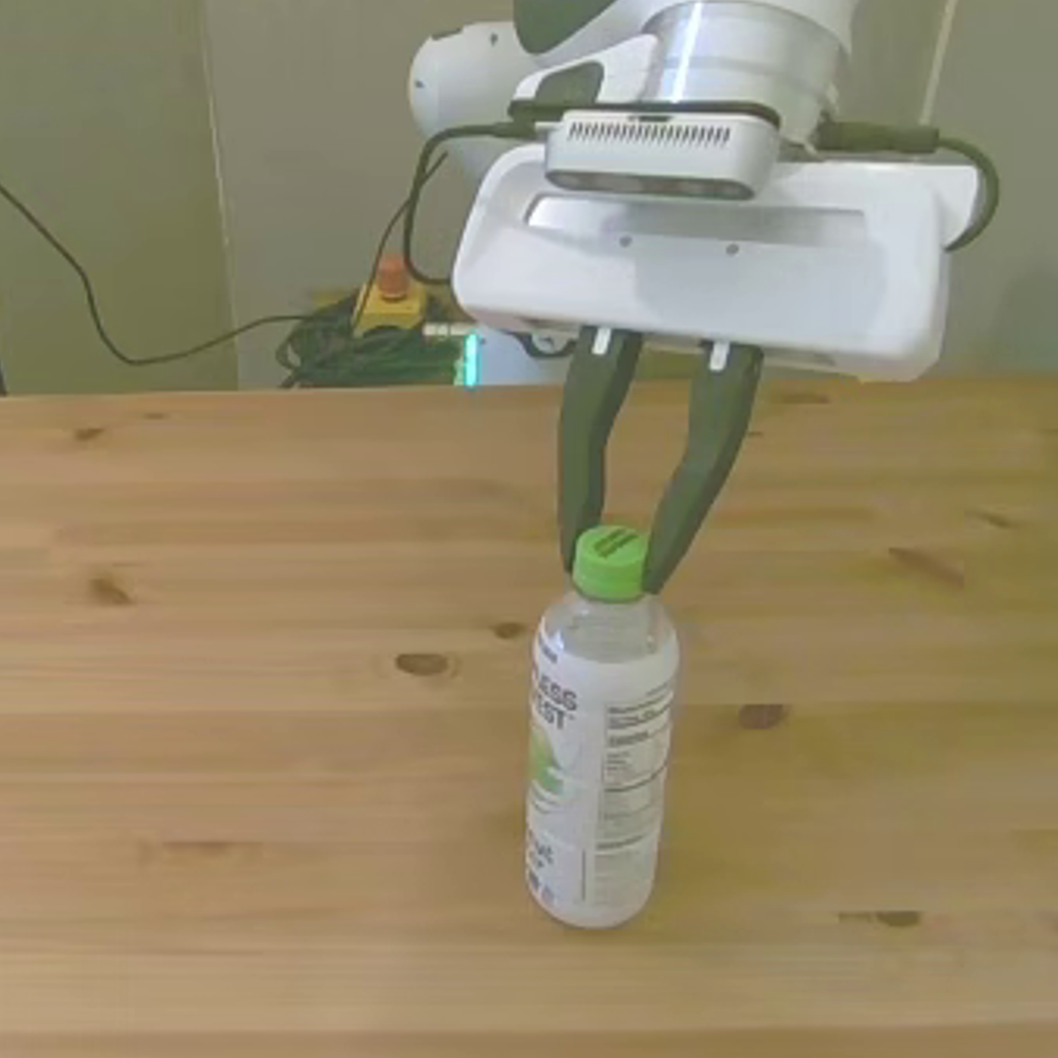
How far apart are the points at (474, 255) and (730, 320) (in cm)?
12.0
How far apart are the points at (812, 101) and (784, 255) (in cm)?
6.2
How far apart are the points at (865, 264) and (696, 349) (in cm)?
6.9
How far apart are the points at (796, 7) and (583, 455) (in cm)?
19.0
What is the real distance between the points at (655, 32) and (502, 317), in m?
0.132
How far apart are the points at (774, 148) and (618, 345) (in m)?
0.096
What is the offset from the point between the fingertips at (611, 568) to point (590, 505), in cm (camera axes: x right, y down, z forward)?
-0.8, -2.5, 0.6
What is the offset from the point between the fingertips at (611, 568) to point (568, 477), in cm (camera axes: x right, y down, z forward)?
-1.7, -3.7, 0.6
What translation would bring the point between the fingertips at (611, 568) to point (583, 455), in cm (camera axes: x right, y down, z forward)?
-1.1, -4.6, 0.5
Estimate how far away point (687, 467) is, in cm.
47.6
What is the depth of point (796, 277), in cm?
46.1
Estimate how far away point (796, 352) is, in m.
0.485
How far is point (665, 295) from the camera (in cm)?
48.8
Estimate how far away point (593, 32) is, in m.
0.547
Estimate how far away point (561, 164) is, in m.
0.518
